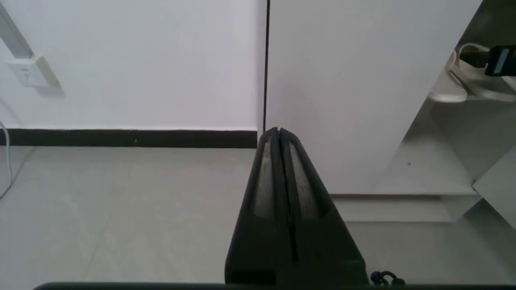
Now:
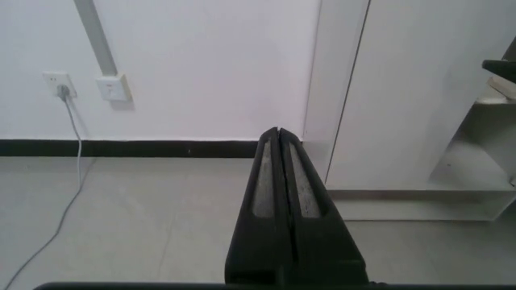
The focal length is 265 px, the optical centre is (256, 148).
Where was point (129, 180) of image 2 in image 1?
[66, 173]
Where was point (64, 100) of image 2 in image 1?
out of view
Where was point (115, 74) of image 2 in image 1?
[30, 56]
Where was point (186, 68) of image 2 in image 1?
[111, 50]
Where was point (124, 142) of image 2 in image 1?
[60, 131]
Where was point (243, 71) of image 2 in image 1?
[177, 54]
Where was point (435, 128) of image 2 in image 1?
[378, 129]
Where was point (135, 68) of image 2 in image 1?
[53, 49]
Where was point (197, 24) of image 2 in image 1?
out of view
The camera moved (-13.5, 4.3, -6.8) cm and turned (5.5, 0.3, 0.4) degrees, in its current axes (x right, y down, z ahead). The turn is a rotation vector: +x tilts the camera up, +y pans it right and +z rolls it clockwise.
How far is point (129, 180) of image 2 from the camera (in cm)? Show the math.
Match in image 1: (66, 173)
Lens distortion: small
Corrected for the turn = (66, 173) rotated by (-5.5, -0.3, -0.4) degrees = (61, 200)
Parallax in x = 61 - 129 = -68 px
Pixels from centre = 61 - 256 = -195 px
Depth = (focal length * move right - pixels from centre * move ahead) / parallax = (265 * (-13.5) - (-195) * (-6.8)) / (-68) = (-3577.5 - 1326) / (-68) = -4903.5 / (-68) = 72.1 cm
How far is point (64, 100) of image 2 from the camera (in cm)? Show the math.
Match in image 1: out of view, so can't triangulate
Depth by eye: about 64.9 cm
